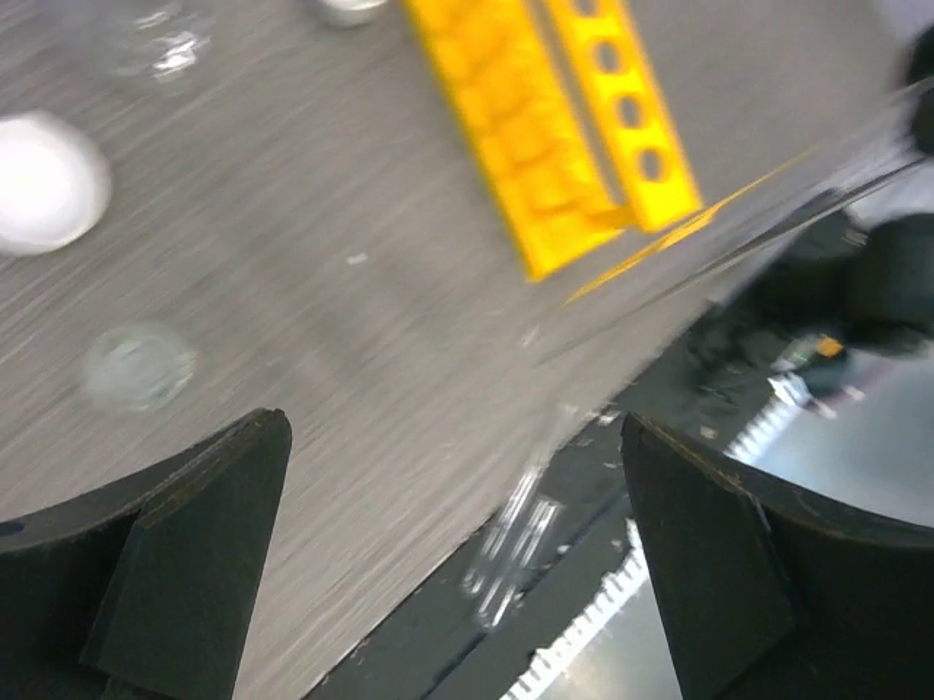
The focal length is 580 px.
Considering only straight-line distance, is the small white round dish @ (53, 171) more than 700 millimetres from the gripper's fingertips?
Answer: No.
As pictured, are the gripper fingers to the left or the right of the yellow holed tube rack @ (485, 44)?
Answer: Left.
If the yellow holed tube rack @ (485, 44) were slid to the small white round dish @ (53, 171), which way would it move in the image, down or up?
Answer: Down.
